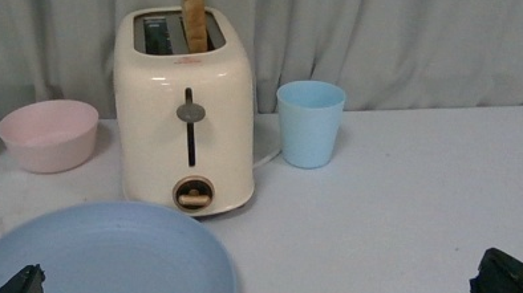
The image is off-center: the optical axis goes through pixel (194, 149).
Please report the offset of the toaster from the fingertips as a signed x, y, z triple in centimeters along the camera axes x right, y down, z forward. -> [-1.7, -6.4, 36.5]
